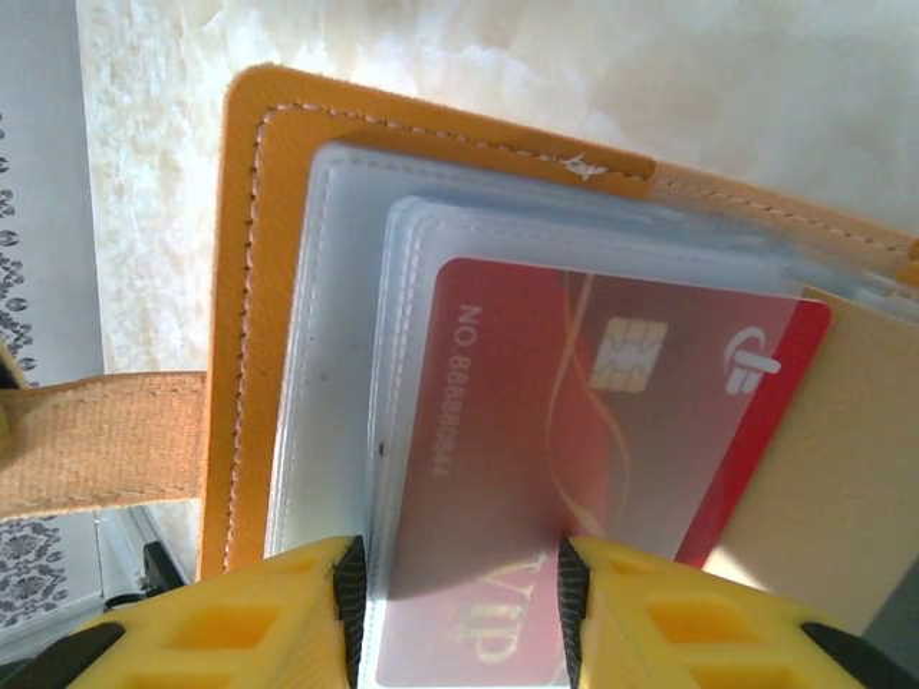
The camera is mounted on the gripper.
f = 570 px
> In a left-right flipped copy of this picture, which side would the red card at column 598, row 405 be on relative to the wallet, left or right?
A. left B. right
A.
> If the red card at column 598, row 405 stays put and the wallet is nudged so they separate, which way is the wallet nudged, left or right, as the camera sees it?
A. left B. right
A.
